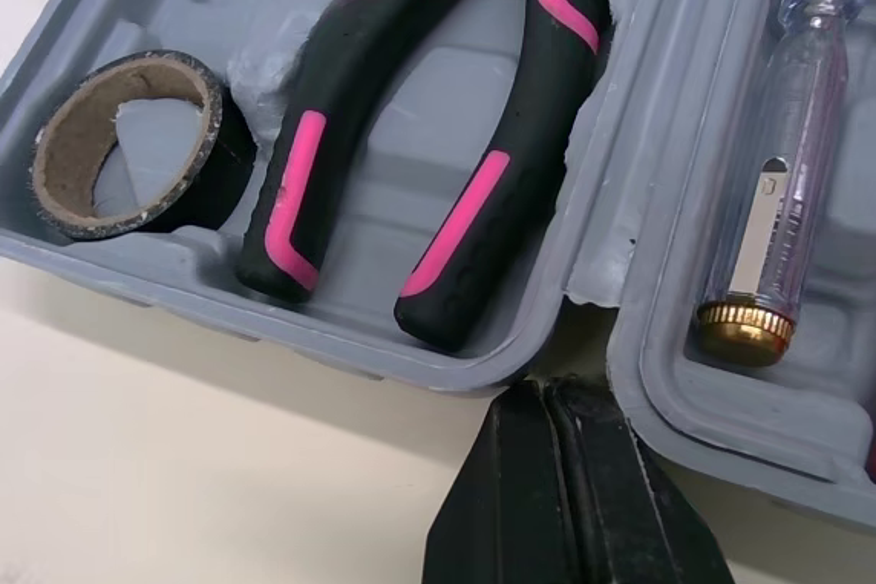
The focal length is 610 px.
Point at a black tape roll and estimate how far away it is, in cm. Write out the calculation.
Position in the image: (77, 141)
Endpoints: (36, 153), (248, 133)
Size in the image = √((248 - 36)² + (153 - 133)²) = 213 px
True size ≈ 4.1 cm
Depth = focal length · true size / size in the image = 610 · 4.1 / 213 = 11.7 cm
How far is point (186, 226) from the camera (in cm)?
11.3
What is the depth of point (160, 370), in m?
0.112
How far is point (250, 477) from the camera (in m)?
0.103
